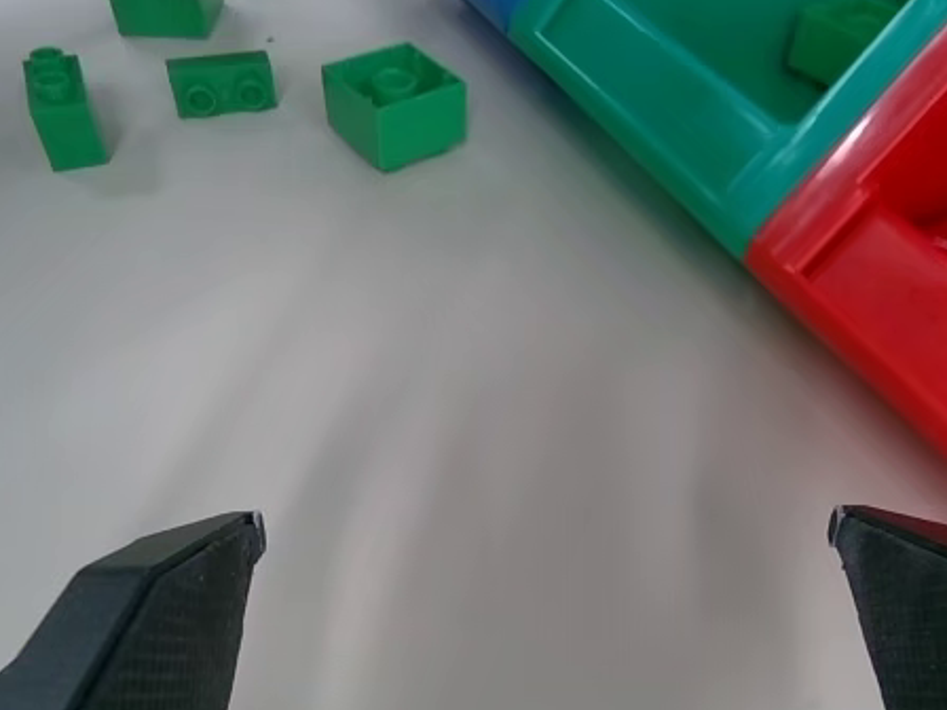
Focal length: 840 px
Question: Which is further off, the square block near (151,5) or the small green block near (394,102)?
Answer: the square block

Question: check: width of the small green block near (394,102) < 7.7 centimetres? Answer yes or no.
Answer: yes

